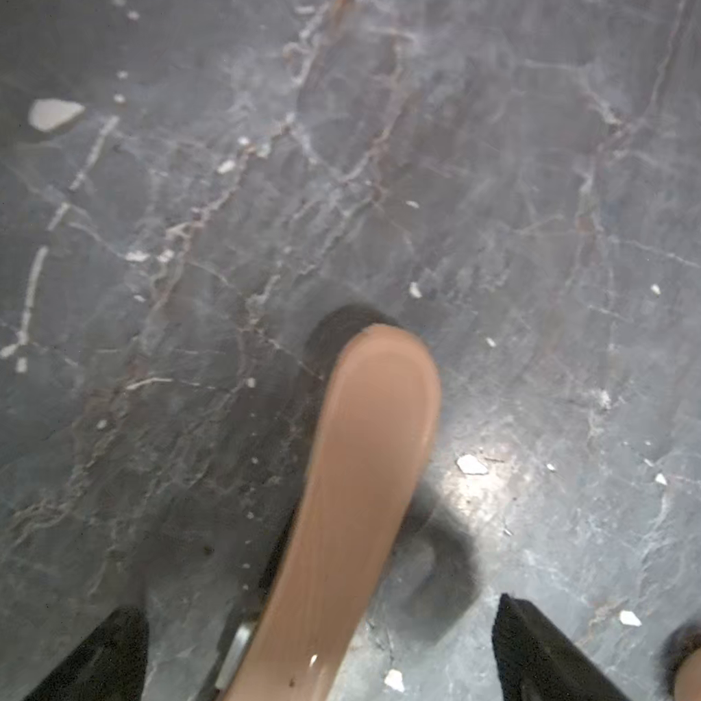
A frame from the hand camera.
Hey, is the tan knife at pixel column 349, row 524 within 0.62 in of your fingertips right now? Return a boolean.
false

